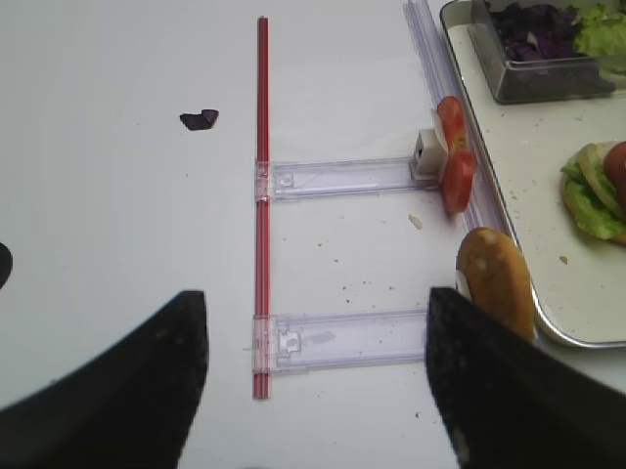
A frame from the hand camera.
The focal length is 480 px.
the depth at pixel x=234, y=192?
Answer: about 0.37 metres
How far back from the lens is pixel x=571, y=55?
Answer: about 0.40 metres
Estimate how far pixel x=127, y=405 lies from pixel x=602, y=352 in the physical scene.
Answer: about 0.32 metres
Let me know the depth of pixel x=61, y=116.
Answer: about 0.42 metres
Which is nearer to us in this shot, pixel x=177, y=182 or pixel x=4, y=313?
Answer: pixel x=4, y=313
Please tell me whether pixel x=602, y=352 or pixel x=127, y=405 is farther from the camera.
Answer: pixel x=602, y=352
